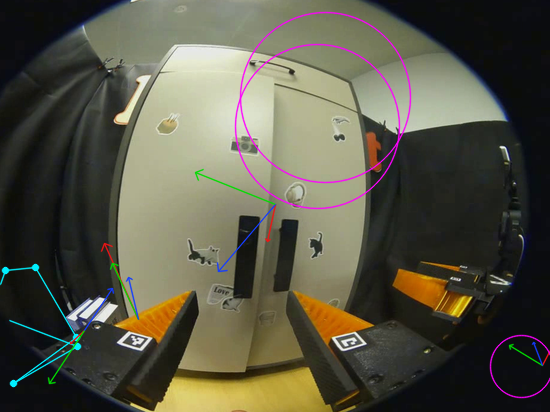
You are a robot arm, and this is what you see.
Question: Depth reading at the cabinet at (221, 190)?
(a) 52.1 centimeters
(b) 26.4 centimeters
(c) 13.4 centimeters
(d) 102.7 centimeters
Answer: b

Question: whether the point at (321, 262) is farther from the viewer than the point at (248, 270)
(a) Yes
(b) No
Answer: a

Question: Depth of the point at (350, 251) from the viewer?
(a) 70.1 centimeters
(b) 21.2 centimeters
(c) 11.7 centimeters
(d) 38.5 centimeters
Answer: d

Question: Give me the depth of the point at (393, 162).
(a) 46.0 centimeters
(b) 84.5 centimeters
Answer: b

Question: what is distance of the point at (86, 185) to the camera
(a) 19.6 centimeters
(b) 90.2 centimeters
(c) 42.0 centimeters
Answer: c

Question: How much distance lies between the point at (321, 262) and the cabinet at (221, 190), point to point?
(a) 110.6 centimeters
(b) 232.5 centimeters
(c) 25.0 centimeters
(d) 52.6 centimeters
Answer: c

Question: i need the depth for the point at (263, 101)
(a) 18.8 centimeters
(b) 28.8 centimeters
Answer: b

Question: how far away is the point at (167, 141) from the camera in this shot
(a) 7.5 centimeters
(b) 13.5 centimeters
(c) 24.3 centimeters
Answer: c

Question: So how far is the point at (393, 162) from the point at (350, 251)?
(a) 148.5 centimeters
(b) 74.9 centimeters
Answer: b

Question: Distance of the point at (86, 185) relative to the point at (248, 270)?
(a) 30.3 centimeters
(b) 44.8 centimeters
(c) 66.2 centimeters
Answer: c

